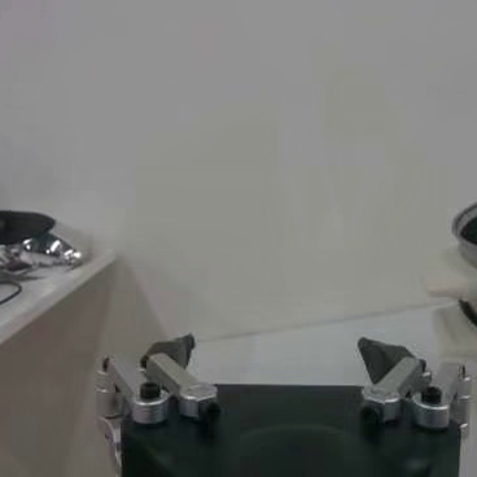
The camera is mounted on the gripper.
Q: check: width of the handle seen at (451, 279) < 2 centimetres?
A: no
